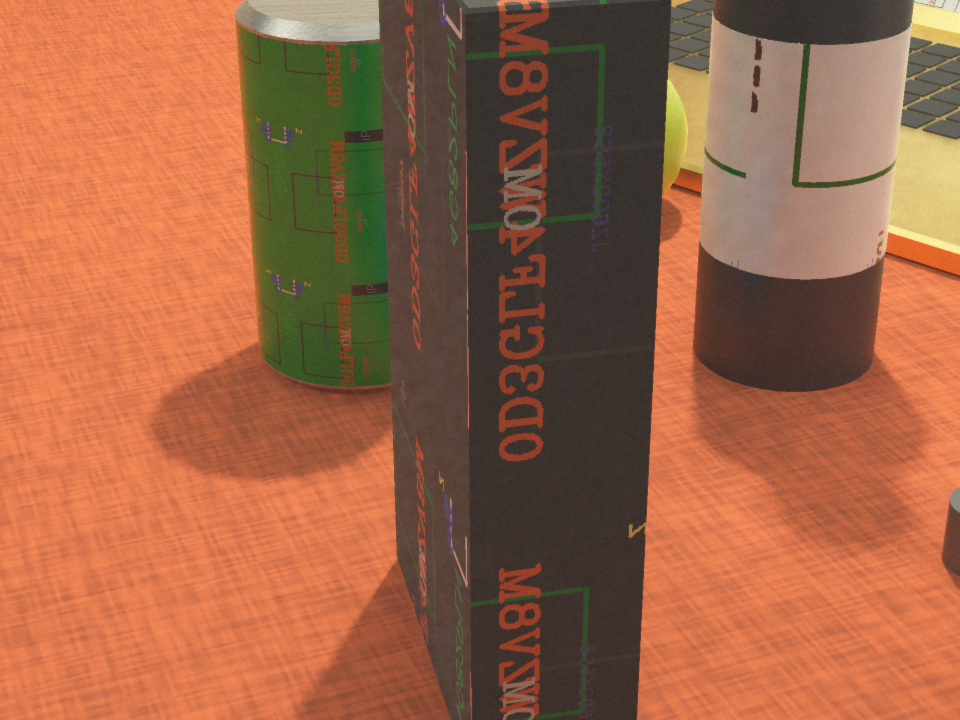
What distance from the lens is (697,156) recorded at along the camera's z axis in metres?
0.70

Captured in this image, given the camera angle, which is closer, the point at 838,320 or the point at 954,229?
the point at 838,320

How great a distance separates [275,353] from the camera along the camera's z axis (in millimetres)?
554

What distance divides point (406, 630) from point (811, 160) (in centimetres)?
19.0

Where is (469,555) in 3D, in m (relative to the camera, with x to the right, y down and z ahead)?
(-0.002, 0.041, 0.361)

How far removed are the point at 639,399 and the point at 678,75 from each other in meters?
0.47

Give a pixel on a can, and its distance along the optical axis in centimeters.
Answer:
(316, 189), 51.6 centimeters

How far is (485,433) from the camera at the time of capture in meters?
0.35

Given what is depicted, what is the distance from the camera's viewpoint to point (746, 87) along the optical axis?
0.51 m

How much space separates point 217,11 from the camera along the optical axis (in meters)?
0.93

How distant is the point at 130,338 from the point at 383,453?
0.12 metres

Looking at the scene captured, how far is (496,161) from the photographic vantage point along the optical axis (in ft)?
1.05

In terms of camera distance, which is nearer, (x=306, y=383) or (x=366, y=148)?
(x=366, y=148)

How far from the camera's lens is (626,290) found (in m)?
0.34

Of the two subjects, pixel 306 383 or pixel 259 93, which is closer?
pixel 259 93

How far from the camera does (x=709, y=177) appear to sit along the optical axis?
542 mm

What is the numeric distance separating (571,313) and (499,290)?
16 millimetres

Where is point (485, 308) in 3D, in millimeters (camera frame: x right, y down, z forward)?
(1, -10, 334)
